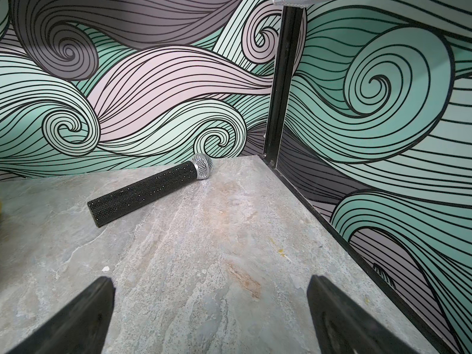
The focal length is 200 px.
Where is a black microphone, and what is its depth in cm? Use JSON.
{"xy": [120, 202], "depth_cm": 31.2}
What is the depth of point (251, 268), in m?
0.244
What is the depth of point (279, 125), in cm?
51.1
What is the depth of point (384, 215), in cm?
29.5
